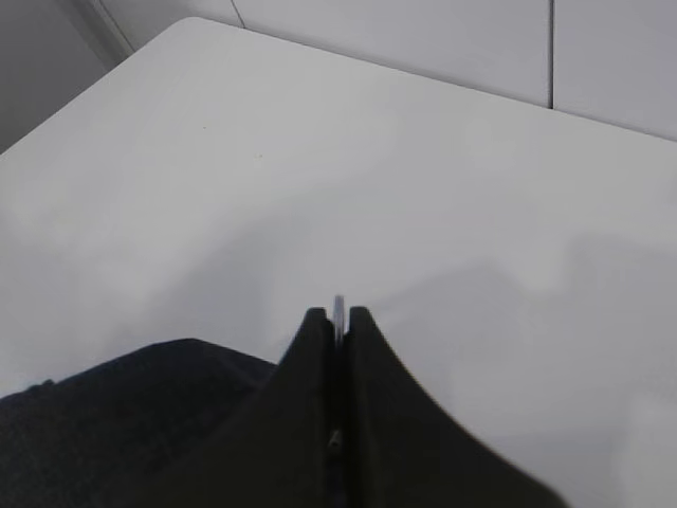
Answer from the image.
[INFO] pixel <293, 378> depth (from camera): 87 millimeters
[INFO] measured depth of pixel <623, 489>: 242 millimeters
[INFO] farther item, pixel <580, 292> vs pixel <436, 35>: pixel <436, 35>
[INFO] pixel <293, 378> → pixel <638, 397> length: 246 millimeters
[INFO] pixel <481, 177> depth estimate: 394 millimeters
